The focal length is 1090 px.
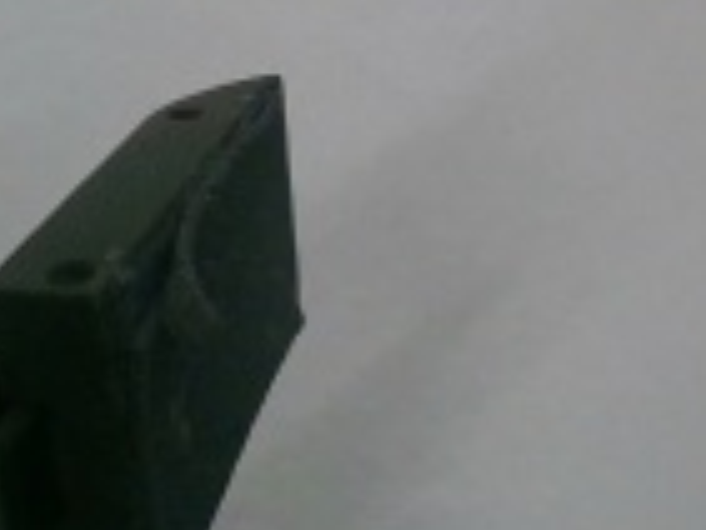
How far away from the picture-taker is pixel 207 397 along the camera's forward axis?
0.278ft

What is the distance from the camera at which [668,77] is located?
0.642 ft

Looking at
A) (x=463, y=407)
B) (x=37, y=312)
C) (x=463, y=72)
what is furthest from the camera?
(x=463, y=72)

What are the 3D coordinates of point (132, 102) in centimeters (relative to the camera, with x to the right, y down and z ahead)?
(-3.3, -2.5, 17.3)

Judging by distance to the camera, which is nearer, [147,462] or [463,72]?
[147,462]

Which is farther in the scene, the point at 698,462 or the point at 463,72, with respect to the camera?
the point at 463,72

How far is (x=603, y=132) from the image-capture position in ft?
0.615

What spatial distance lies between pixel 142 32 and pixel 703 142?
0.325 ft

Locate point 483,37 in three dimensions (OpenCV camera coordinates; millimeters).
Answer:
(23, -41, 191)

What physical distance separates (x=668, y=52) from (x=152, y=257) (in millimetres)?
148

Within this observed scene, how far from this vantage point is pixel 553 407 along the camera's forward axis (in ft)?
0.543

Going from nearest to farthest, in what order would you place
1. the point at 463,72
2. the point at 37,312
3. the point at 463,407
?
1. the point at 37,312
2. the point at 463,407
3. the point at 463,72

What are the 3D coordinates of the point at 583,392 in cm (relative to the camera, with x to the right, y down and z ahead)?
(3.6, 2.0, 16.7)

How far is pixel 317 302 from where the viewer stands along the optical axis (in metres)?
0.166

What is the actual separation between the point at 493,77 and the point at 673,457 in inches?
2.80

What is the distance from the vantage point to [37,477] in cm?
7.4

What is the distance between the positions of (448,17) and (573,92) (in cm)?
2.6

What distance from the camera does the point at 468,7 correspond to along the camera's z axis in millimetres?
193

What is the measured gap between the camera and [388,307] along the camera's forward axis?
16.7 cm

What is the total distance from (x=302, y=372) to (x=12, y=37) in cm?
6.8

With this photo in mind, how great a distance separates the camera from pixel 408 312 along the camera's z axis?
0.167 m

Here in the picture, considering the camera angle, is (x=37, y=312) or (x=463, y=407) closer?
(x=37, y=312)
